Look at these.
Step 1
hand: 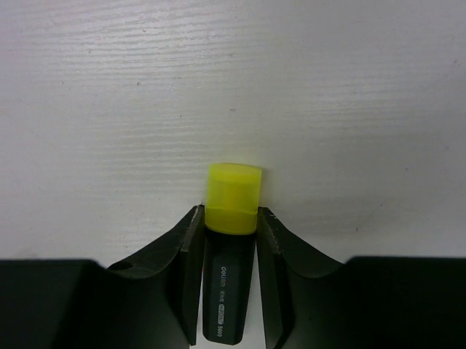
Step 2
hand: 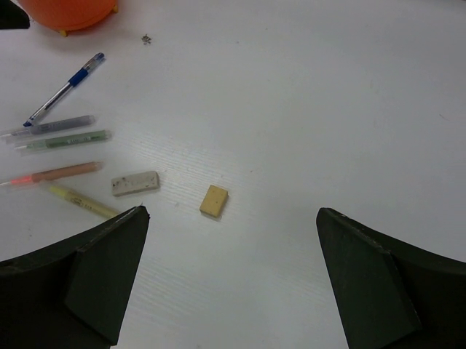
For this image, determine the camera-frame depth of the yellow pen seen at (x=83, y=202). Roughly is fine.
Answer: 13 in
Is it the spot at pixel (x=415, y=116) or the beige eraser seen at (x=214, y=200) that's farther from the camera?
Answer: the spot at pixel (x=415, y=116)
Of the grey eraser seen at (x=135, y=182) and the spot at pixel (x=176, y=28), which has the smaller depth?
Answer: the grey eraser seen at (x=135, y=182)
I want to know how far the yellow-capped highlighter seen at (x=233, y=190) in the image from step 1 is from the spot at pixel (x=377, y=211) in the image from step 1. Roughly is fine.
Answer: 3 in
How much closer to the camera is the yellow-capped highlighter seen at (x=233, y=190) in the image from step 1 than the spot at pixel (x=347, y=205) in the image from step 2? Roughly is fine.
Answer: 8 in
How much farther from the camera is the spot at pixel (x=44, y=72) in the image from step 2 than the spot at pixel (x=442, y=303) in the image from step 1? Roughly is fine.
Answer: 15 in
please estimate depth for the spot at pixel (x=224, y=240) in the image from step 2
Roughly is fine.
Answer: 12 in
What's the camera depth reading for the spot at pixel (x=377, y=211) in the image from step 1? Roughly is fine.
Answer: 6 in
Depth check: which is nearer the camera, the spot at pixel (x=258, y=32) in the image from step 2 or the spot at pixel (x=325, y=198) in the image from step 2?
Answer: the spot at pixel (x=325, y=198) in the image from step 2
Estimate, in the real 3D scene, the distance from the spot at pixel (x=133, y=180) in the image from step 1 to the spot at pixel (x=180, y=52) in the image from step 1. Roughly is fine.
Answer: 3 in
